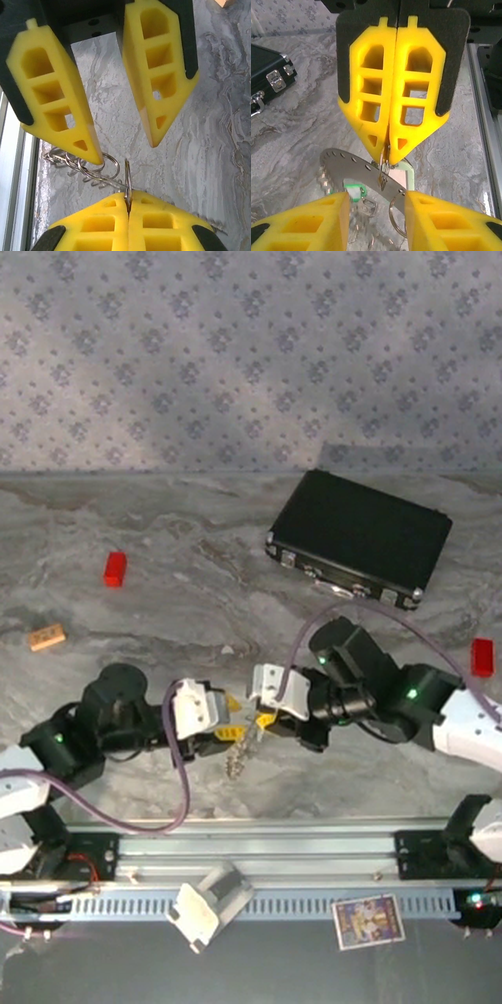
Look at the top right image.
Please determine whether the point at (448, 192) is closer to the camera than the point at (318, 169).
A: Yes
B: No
A

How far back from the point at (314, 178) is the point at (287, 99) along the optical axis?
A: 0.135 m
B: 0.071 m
A

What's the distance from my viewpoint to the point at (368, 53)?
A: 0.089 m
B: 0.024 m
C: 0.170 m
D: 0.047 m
A

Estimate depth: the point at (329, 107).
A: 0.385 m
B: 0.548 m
A

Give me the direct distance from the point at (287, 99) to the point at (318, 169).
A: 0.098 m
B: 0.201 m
B

